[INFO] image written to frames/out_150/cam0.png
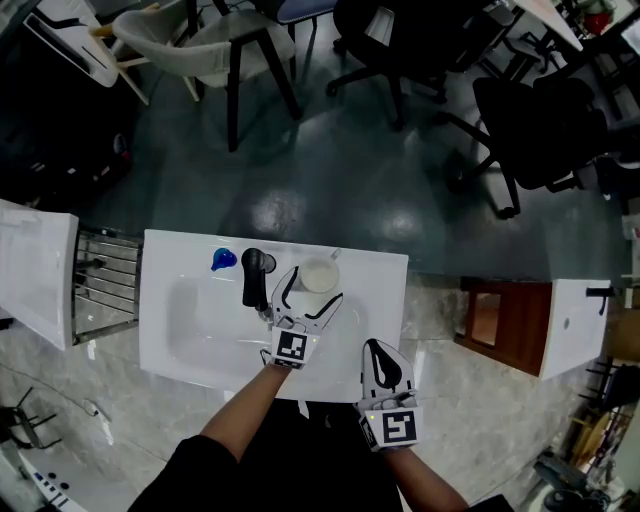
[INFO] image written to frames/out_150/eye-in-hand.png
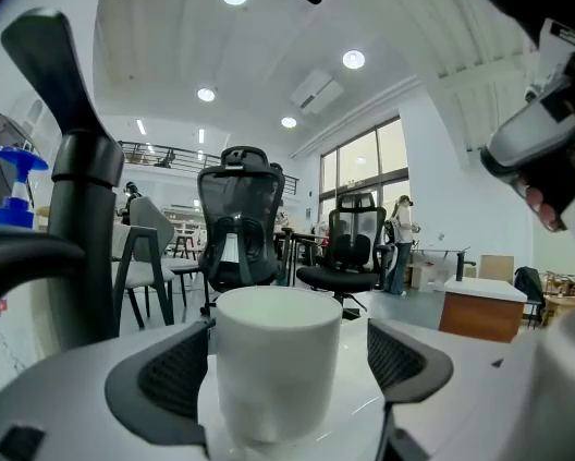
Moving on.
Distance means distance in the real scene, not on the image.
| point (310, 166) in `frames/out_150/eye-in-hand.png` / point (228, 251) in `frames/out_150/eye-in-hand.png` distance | 599 centimetres. |
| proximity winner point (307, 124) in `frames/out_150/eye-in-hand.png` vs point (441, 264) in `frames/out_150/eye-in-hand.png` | Point (441, 264) in `frames/out_150/eye-in-hand.png`. |
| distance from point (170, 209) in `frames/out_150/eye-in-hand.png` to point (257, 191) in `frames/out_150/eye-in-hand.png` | 531 centimetres. |
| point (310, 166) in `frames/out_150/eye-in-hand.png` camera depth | 612 centimetres. |
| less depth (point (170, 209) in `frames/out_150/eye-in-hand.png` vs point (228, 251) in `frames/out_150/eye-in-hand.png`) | Point (228, 251) in `frames/out_150/eye-in-hand.png`. |
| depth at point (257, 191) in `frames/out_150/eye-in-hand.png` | 88 centimetres. |
